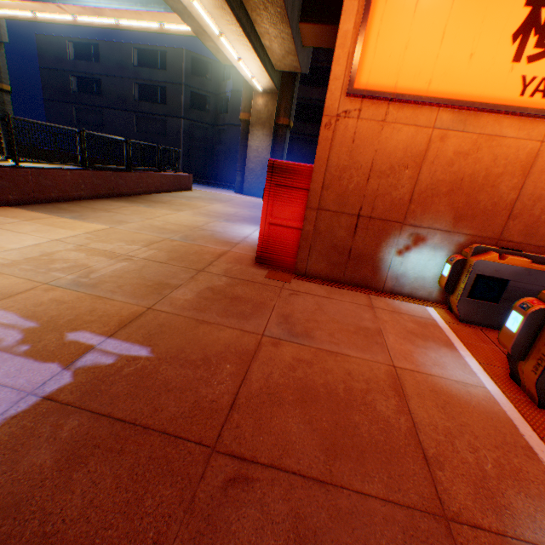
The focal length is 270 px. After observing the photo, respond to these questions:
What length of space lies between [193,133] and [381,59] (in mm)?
30371

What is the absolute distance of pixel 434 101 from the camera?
12.9 feet

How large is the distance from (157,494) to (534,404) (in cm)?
356

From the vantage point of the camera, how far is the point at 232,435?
6.55ft

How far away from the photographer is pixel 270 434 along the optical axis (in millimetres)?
2045

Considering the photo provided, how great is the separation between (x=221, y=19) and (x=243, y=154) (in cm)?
908

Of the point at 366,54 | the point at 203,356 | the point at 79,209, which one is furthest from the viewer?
the point at 79,209

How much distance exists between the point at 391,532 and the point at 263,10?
12893mm

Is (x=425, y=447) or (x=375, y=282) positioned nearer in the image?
(x=425, y=447)

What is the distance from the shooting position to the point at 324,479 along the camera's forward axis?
1.80m

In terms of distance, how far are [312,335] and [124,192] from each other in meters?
10.7

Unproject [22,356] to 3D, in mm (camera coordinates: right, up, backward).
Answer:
(-2211, -742, -2410)

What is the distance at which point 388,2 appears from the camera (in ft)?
12.1

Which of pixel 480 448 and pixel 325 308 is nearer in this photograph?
pixel 480 448

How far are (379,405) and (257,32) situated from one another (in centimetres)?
1361

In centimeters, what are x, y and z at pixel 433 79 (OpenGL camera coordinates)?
(229, 273, -386)

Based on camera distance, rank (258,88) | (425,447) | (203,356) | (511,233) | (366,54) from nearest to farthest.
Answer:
(425,447) < (203,356) < (366,54) < (511,233) < (258,88)

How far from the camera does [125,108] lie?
29.2m

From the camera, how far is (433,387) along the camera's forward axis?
2.81m

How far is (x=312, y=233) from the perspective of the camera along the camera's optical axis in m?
5.07

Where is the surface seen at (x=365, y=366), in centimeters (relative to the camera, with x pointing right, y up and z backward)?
(102, -103, -298)

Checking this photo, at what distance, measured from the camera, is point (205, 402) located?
2234mm

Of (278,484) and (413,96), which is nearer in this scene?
(278,484)
